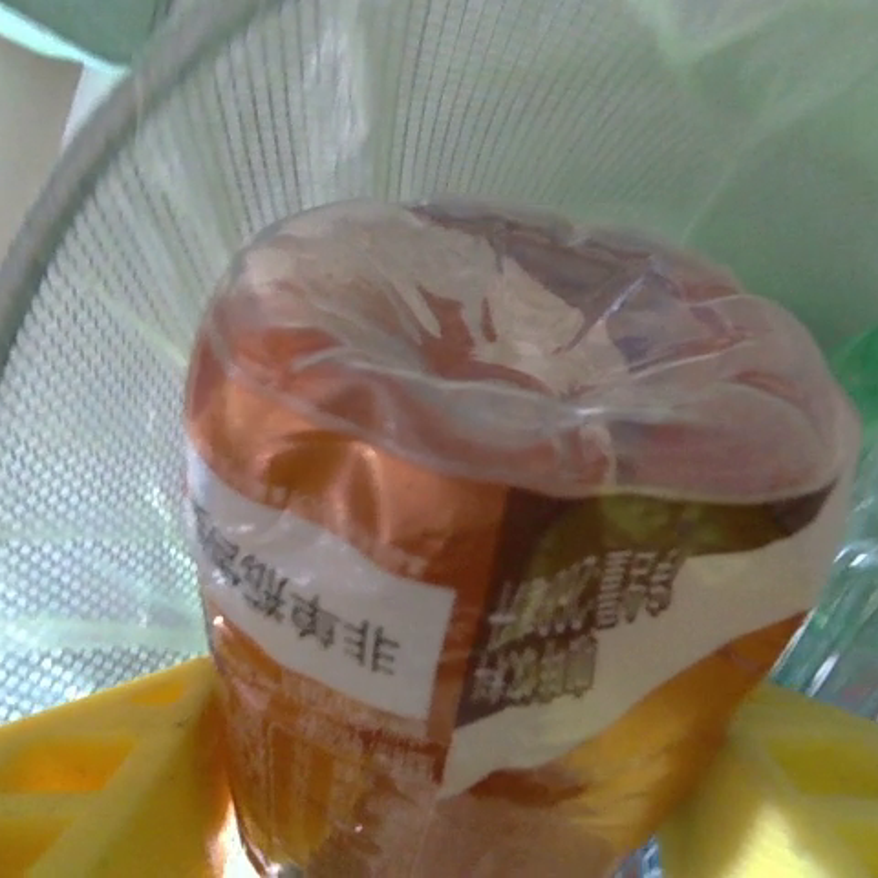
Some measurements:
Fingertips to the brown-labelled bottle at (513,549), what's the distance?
The brown-labelled bottle at (513,549) lies roughly 1.8in from the fingertips.
